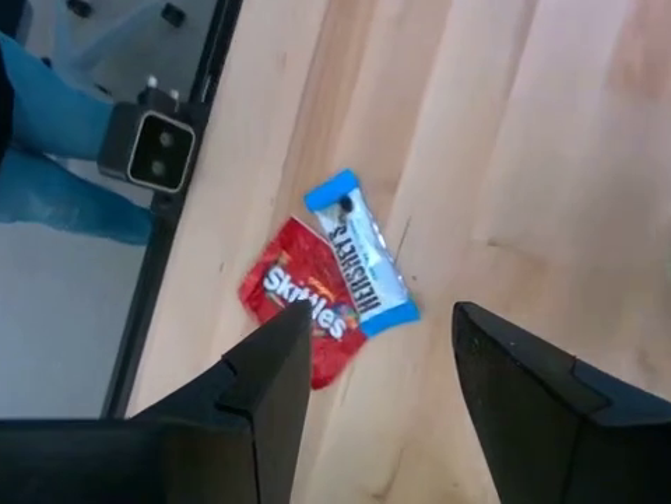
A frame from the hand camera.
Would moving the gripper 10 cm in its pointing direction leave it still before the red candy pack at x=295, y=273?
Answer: Yes
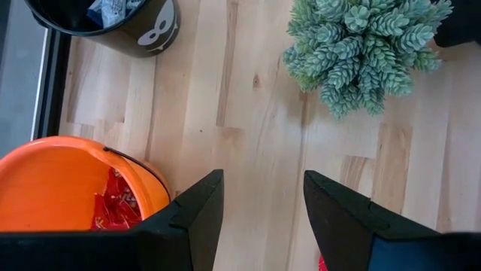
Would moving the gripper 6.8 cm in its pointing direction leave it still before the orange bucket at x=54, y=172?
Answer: Yes
